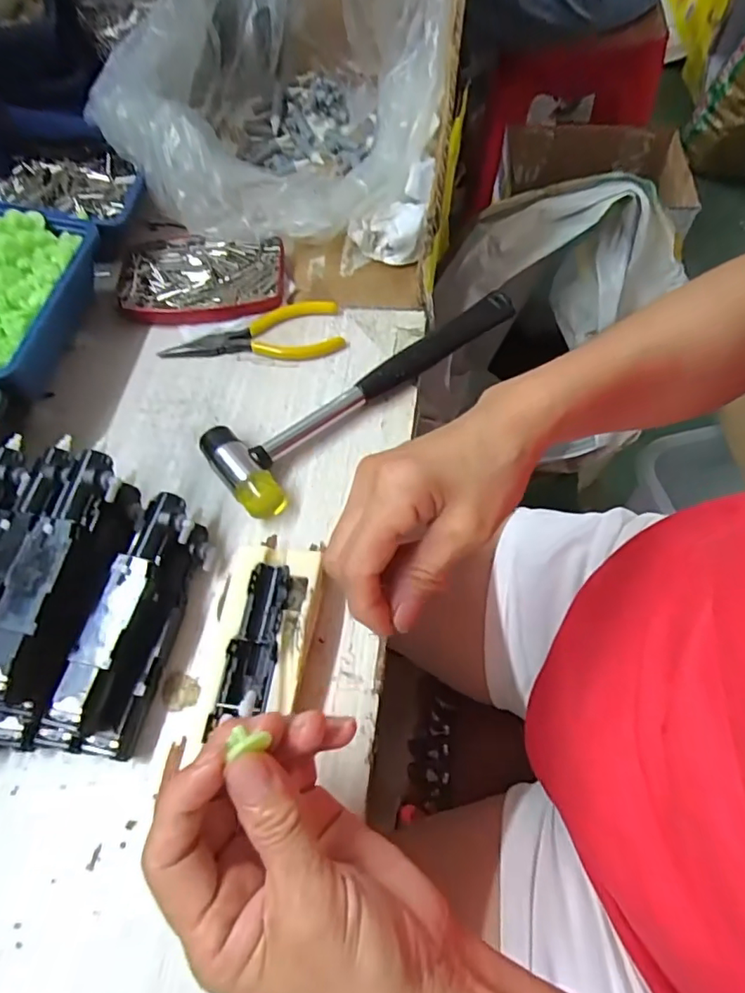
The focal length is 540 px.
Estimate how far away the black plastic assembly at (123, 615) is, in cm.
27.3
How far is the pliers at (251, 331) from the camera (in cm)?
37.9
